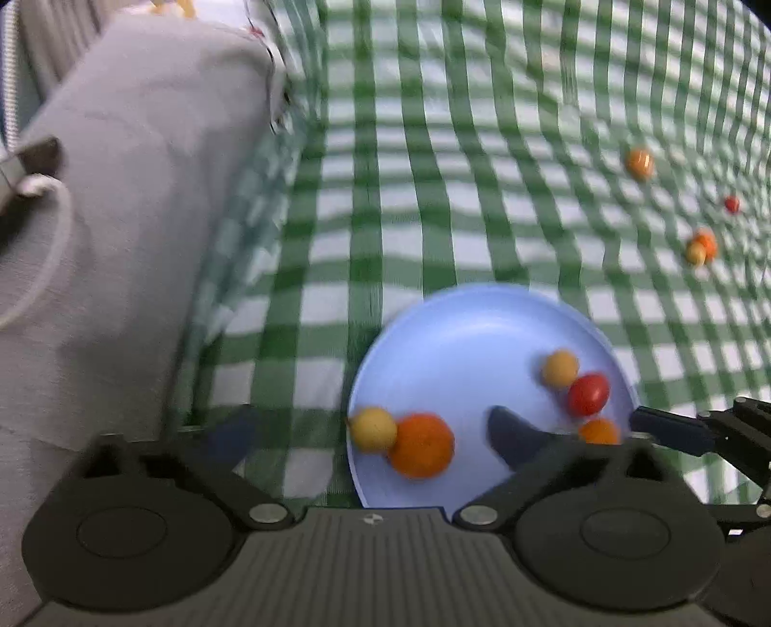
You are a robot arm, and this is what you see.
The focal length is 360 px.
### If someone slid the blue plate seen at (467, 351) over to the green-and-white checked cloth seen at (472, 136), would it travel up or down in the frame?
up

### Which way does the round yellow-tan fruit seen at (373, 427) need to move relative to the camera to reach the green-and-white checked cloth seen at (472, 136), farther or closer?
farther

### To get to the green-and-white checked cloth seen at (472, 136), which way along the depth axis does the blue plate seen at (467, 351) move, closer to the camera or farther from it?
farther

